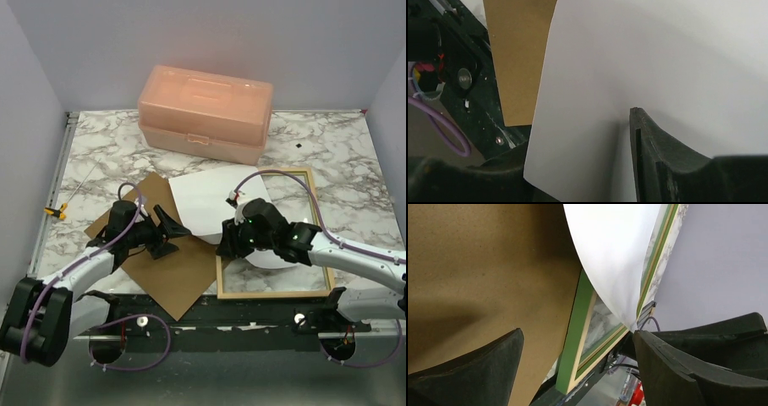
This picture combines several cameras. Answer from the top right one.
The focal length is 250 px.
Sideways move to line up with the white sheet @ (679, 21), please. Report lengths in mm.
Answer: About 51 millimetres to the right, I think.
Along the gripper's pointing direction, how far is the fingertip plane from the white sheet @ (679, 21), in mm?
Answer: 63 millimetres in the pointing direction.
